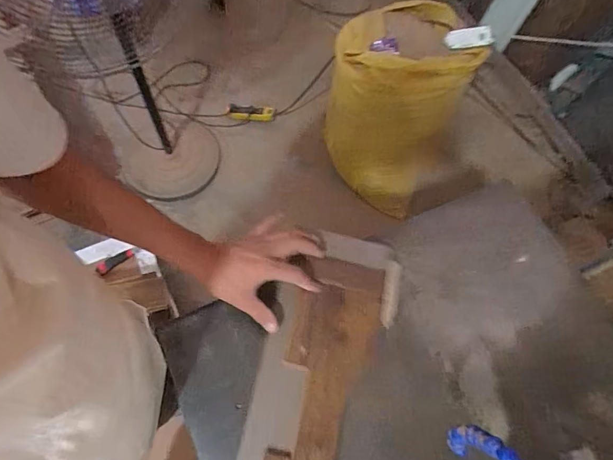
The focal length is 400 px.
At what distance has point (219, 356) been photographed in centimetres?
51.4

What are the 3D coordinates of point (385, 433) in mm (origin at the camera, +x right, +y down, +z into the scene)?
(95, 250, 495)

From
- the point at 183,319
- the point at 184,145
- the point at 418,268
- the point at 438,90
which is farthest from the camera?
the point at 184,145

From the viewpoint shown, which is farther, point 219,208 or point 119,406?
point 219,208

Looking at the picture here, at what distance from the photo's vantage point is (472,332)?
0.559 m

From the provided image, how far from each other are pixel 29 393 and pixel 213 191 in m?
1.462

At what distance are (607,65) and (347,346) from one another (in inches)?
69.18

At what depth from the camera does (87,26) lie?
96.8 cm

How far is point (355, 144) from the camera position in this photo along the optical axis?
1.514m

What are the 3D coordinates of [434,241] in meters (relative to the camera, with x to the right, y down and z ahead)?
(0.185, 0.017, 0.608)

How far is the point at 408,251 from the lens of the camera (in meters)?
0.600

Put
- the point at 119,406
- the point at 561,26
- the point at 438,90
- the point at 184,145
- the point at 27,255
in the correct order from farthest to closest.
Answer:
1. the point at 561,26
2. the point at 184,145
3. the point at 438,90
4. the point at 119,406
5. the point at 27,255

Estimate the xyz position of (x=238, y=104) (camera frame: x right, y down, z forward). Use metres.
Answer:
(-0.301, -0.542, 1.764)

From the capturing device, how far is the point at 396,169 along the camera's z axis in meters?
1.567

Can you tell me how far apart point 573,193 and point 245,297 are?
1795mm

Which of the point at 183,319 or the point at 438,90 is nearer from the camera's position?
the point at 183,319

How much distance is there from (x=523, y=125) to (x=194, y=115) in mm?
1498

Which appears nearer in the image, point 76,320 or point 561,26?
point 76,320

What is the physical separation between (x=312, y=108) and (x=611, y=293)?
1176 millimetres

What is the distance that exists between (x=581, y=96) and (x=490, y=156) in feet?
1.307

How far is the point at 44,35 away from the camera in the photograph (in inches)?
40.17

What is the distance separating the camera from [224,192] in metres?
1.685

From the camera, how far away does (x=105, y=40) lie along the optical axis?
1.001m
